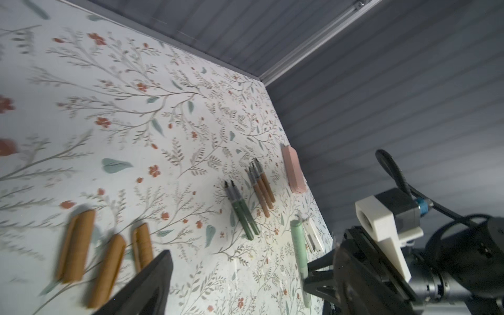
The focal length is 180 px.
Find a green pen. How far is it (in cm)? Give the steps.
Location: (249, 217)
Edge pixels: (231, 180), (258, 235)
Apparent size = sqrt((258 - 231)^2 + (235 - 180)^2) = 61 px
True size ≈ 12.0 cm
Depth = focal length * true size / apparent size = 180 * 12.0 / 61 = 35.4 cm
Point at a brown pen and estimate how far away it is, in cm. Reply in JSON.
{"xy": [254, 171], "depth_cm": 44.5}
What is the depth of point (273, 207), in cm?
46.7
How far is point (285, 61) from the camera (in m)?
0.748
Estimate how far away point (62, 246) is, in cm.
15.7
